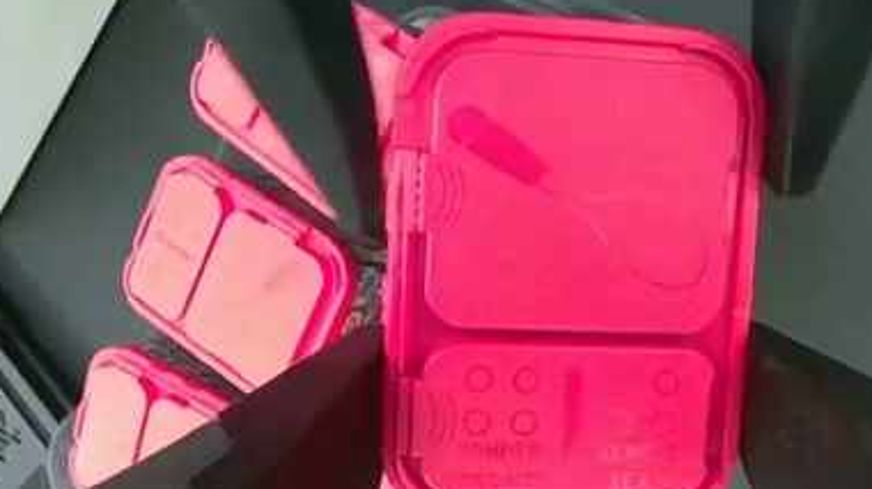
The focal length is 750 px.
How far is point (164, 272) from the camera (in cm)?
19.8
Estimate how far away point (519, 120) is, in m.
0.091
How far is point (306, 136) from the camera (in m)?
0.092
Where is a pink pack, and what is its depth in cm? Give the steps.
Location: (577, 129)
Endpoints: (390, 264), (750, 283)
Size in the image = √((750 − 390)² + (283 − 264)²) = 361 px
Physical size ≈ 4.5 cm
Distance = focal length × physical size / size in the image = 750 × 4.5 / 361 = 9.3 cm
